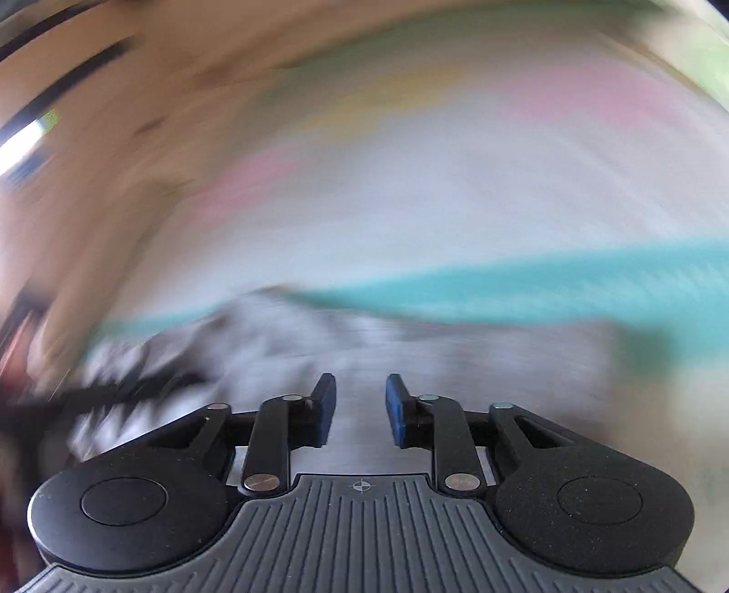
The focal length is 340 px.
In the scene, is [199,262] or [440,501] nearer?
[440,501]

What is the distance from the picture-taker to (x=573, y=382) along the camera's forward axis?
0.593 ft

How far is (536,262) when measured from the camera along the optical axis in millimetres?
235

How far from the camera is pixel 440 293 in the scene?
0.851ft

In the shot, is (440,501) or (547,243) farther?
(547,243)

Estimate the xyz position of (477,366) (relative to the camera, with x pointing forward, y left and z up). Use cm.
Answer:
(21.6, -7.7, -3.5)

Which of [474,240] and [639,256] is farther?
[474,240]

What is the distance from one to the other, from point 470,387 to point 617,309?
0.12 meters

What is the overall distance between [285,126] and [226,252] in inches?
14.47

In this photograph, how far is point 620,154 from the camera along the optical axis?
241mm

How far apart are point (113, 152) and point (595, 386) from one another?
122.1cm

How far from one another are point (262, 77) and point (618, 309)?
1.23m

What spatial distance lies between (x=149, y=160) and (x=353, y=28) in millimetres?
772

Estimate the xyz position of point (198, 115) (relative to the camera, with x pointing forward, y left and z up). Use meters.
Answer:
(0.852, 0.501, 0.613)

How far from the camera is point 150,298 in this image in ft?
1.58

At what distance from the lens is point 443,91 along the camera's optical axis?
448mm

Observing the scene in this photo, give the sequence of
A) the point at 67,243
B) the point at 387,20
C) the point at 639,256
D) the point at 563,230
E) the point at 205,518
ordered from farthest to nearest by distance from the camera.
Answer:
1. the point at 387,20
2. the point at 67,243
3. the point at 563,230
4. the point at 639,256
5. the point at 205,518

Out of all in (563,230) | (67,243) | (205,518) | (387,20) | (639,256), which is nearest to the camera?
(205,518)

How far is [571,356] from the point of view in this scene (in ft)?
0.62

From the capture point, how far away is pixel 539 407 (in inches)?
7.24

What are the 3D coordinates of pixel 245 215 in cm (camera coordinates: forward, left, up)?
(47.0, 16.8, 14.4)

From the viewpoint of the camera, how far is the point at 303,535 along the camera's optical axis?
4.6 centimetres

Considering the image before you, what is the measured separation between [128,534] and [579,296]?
0.26m
